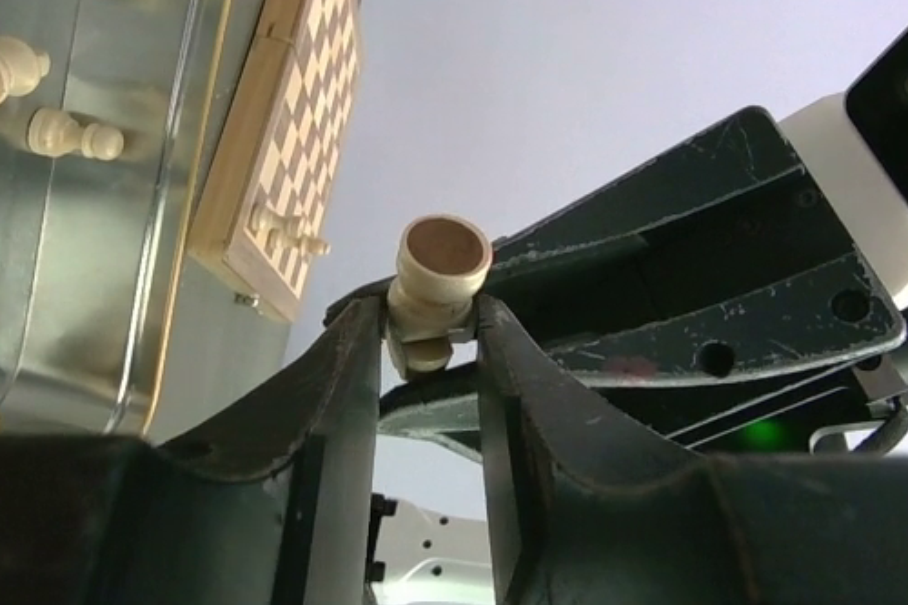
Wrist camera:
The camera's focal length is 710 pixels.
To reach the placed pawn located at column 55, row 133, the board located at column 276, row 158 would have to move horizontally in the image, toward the left.
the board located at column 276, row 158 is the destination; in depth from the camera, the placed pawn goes farther
